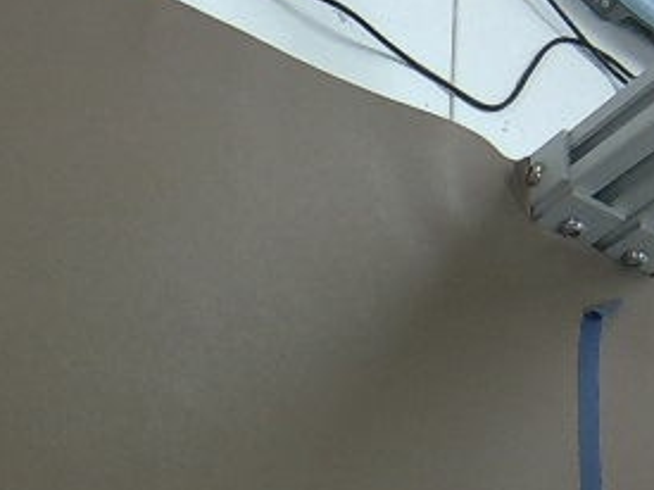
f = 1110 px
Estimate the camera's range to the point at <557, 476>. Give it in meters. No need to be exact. 0.40
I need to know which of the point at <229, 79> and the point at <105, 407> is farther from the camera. point at <229, 79>
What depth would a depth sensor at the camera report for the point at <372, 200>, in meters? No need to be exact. 0.42
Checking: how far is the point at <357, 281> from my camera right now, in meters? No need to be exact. 0.39
